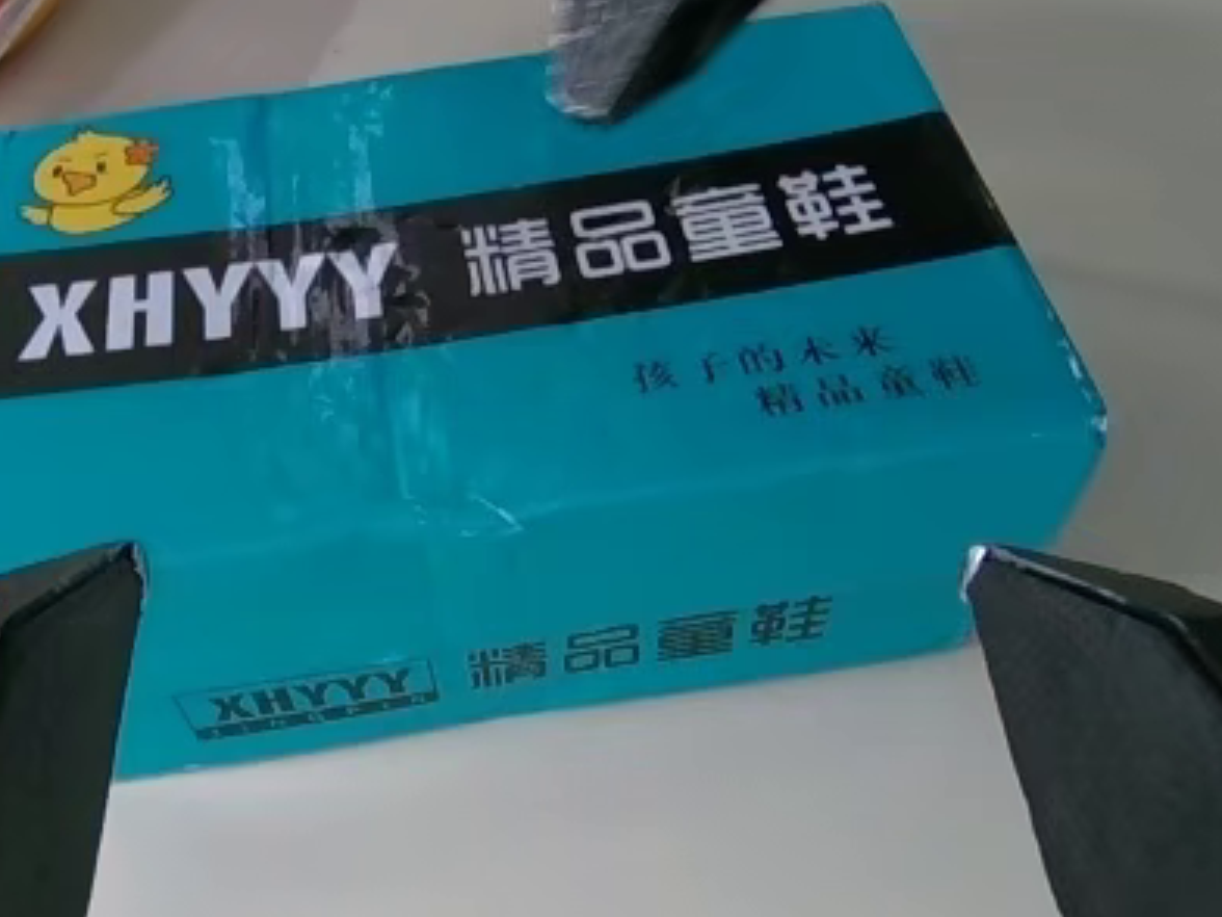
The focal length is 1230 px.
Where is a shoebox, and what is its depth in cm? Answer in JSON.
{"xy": [475, 407], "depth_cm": 20.5}
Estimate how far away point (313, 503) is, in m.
0.197
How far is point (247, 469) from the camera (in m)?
0.202
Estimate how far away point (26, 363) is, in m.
0.220
